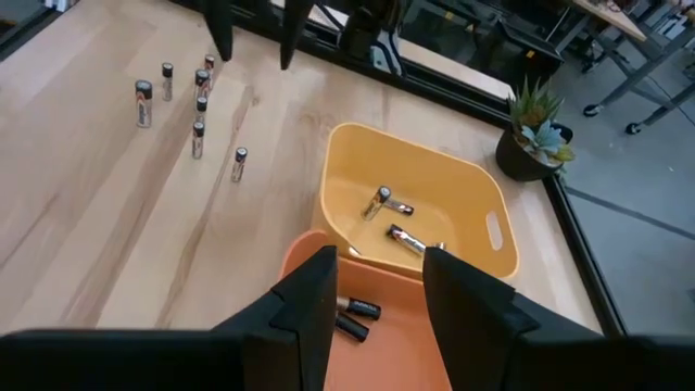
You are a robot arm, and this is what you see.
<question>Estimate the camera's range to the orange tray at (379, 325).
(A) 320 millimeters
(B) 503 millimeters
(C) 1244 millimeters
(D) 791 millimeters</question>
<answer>(A)</answer>
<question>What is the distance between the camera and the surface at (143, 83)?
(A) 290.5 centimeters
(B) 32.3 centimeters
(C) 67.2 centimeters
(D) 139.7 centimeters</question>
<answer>(B)</answer>
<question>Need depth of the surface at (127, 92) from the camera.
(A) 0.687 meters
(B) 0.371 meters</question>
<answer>(B)</answer>
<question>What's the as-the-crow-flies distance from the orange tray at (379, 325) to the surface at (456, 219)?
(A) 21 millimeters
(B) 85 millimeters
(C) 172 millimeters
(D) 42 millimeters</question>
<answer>(C)</answer>
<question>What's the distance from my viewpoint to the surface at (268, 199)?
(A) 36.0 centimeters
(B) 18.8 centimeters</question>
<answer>(A)</answer>
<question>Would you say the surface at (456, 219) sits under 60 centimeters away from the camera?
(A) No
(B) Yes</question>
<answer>(B)</answer>
